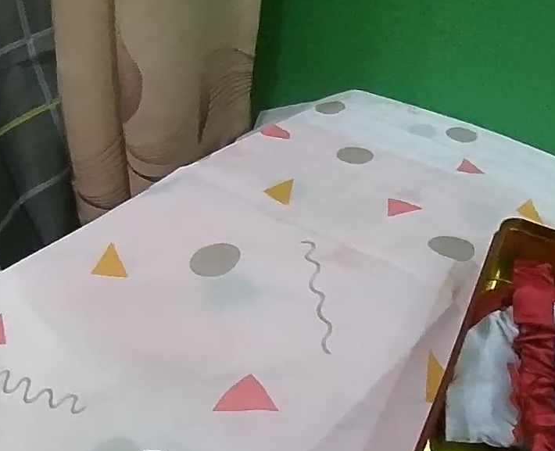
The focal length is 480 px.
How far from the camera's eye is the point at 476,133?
459 mm

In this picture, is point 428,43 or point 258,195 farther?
point 428,43

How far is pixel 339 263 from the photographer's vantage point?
29.1cm

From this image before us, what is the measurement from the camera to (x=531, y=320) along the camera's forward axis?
0.670ft

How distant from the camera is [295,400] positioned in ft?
0.687

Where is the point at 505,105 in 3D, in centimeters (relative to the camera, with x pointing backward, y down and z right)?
(-45.1, -13.5, 22.8)

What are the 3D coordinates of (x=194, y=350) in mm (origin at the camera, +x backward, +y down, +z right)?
(-238, 62, -43)

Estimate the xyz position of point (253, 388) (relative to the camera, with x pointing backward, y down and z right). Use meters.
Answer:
(-0.217, 0.075, -0.012)

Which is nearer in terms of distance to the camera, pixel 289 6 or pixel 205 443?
pixel 205 443

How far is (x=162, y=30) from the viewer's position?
1.321 ft

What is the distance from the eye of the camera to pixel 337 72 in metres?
0.579

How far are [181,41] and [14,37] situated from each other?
1.095 feet

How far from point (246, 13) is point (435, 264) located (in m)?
0.384

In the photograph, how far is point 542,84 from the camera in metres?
0.416

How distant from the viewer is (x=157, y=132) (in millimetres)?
453

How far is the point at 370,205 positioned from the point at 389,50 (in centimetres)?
26.3

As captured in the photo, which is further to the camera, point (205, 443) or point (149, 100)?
point (149, 100)

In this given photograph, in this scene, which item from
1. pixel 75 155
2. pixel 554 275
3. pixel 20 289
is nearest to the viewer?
pixel 554 275

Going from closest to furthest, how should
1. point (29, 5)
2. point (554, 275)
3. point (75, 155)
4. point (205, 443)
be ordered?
1. point (205, 443)
2. point (554, 275)
3. point (75, 155)
4. point (29, 5)

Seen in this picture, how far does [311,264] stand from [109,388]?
138 millimetres

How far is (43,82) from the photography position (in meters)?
0.630

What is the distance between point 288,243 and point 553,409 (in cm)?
18.8

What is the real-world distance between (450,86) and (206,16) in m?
0.263
